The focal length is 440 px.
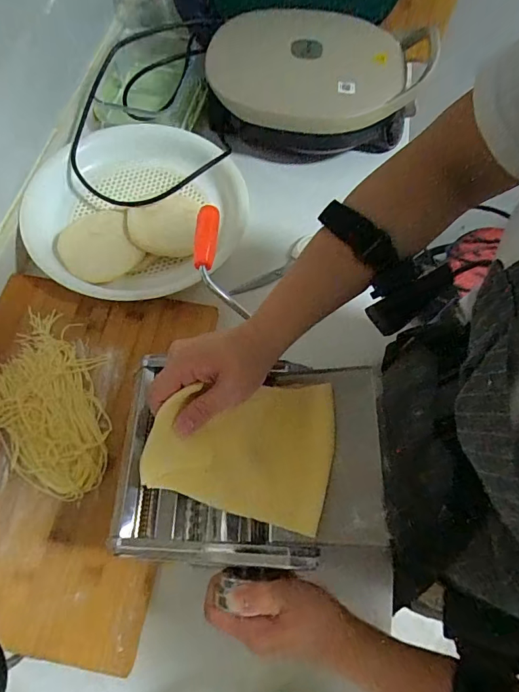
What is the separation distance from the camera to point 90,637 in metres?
0.42

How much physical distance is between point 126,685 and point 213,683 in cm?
8.3

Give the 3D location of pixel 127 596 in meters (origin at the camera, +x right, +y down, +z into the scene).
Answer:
(-0.130, 0.246, 0.435)

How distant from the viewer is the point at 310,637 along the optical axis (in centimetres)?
34.9

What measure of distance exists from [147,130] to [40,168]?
16.8 cm

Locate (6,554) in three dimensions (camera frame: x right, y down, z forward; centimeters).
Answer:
(-25.7, 21.1, 44.4)

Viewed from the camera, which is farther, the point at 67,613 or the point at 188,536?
the point at 67,613

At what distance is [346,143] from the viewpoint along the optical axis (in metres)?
0.67

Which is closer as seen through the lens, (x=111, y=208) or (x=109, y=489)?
(x=109, y=489)

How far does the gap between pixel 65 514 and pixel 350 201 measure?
16.64 inches

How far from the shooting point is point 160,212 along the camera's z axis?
0.60 m

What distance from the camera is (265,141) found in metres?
0.66

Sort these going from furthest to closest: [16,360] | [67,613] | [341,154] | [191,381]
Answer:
[341,154] > [16,360] > [67,613] > [191,381]

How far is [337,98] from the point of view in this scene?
24.62 inches

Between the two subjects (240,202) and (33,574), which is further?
(240,202)

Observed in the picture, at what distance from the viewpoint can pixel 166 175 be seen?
0.66 m

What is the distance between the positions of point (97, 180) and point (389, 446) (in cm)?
55.3

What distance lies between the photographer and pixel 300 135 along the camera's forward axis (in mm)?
628

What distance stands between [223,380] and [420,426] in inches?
6.74

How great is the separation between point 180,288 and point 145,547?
307 mm

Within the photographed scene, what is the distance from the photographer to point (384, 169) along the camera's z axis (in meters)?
0.35

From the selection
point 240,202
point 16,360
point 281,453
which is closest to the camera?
point 281,453

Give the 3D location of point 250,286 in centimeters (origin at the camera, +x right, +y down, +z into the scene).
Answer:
(-1.2, -8.2, 59.9)
